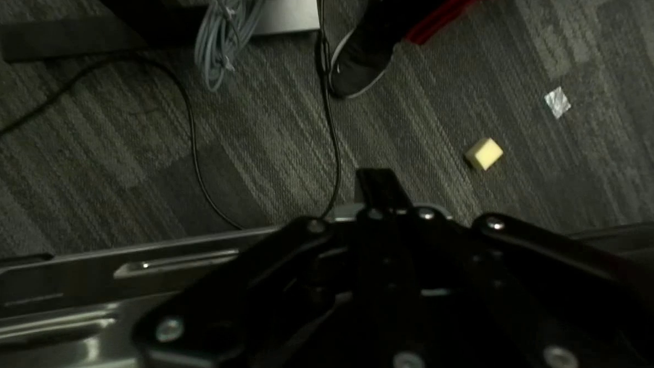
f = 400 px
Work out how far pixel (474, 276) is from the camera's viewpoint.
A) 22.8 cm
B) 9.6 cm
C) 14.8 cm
B)
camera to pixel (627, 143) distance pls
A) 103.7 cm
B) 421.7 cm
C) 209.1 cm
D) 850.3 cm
A)
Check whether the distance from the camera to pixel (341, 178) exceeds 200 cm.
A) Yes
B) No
B)
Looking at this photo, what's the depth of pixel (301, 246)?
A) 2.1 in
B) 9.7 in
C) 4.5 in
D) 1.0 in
C)
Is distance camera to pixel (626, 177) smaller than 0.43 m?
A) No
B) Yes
A)
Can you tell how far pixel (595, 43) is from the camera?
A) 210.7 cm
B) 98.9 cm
B)
